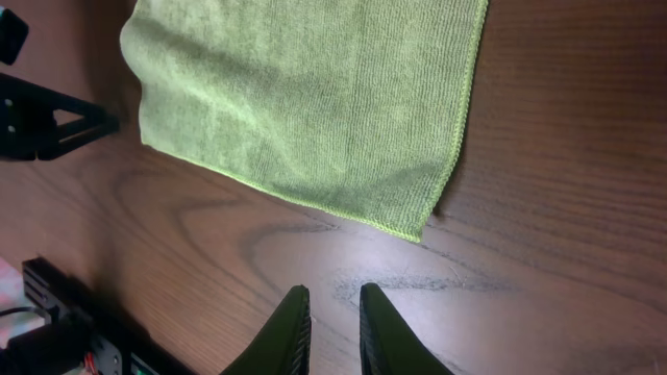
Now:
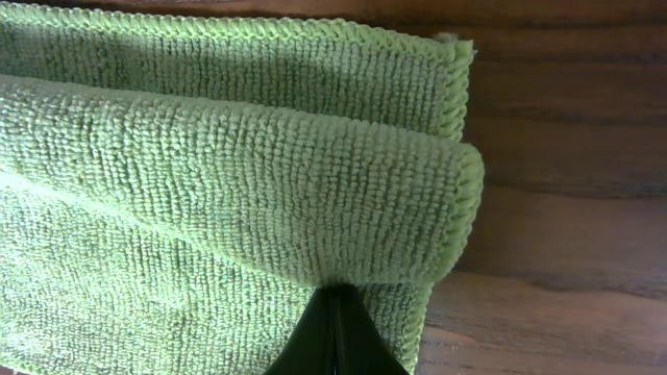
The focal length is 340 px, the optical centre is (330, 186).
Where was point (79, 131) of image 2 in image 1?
out of view
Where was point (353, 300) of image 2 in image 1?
on the gripper
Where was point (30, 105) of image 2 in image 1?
out of view
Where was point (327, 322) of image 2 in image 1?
on the gripper
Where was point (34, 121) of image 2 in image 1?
out of view
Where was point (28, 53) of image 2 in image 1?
out of view
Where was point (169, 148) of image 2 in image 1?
out of view
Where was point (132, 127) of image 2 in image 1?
out of view
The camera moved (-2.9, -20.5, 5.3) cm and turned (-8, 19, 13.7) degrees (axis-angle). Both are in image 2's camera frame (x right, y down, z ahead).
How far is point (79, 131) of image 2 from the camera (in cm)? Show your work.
In image 1: out of view, so can't triangulate
Depth by eye: about 8.0 cm
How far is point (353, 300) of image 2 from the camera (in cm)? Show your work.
In image 1: it moves with the camera, so can't triangulate
Depth by eye: about 8.1 cm
